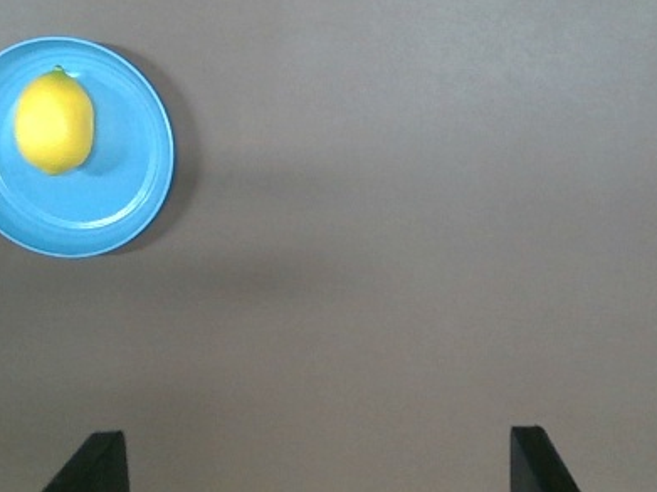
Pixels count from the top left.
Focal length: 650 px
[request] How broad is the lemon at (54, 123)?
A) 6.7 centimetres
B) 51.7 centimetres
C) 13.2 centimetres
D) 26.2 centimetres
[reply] A)
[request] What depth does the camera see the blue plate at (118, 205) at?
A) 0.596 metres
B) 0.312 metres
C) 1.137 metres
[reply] A)
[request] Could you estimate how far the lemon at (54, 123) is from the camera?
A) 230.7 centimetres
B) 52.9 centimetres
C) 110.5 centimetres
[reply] B)
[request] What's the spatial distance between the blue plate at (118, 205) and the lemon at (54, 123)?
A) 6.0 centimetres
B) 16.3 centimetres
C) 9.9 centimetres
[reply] C)
